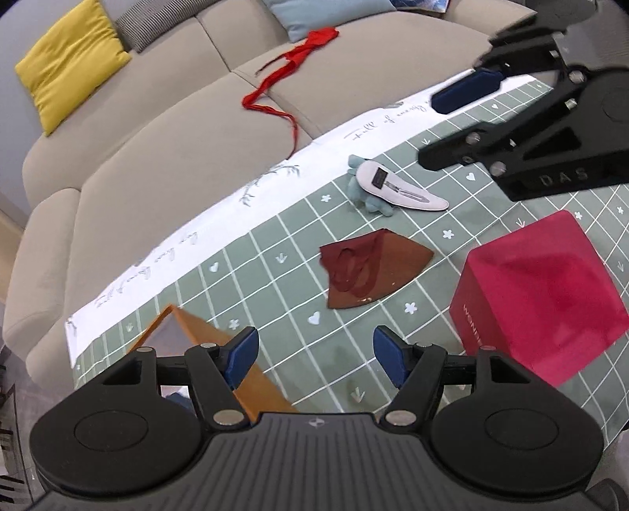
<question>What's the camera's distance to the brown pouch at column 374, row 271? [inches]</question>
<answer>around 13.1 inches</answer>
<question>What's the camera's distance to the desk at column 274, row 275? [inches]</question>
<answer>around 14.7 inches</answer>
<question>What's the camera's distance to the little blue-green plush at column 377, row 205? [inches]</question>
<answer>around 14.2 inches</answer>
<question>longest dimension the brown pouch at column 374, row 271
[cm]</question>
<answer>around 12.7 centimetres</answer>
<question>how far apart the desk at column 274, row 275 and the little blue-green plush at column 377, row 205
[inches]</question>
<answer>around 6.2 inches</answer>
